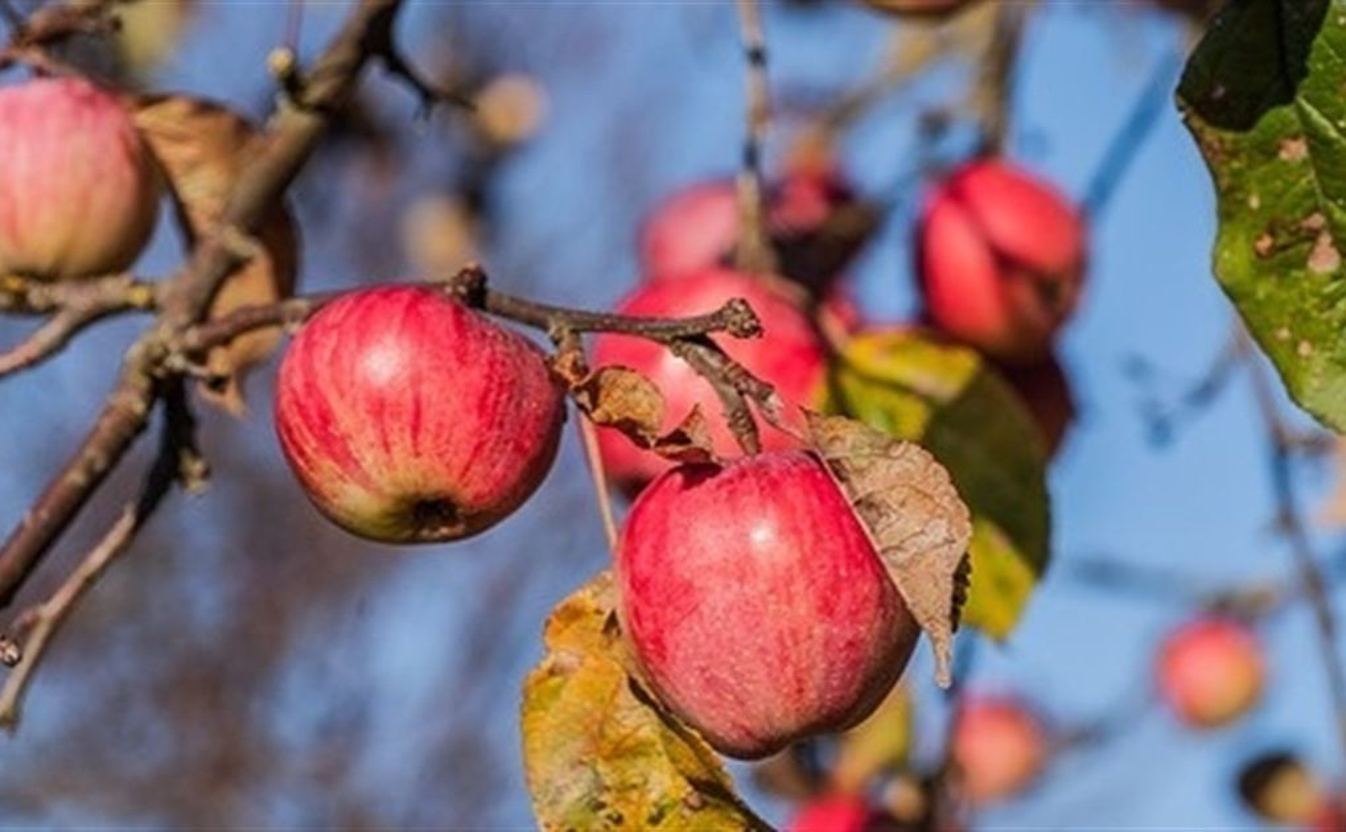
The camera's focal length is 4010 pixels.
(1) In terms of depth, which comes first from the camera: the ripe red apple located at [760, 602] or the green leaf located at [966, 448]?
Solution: Going with the ripe red apple.
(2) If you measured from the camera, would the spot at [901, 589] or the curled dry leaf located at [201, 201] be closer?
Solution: The spot at [901, 589] is the nearer one.
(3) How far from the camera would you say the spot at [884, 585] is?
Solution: 32.2 inches, roughly.
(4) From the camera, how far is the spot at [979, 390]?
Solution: Approximately 41.3 inches.
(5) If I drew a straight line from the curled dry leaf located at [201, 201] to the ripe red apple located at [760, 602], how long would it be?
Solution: I'd say 11.1 inches.
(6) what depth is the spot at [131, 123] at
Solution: I'd say 40.5 inches.
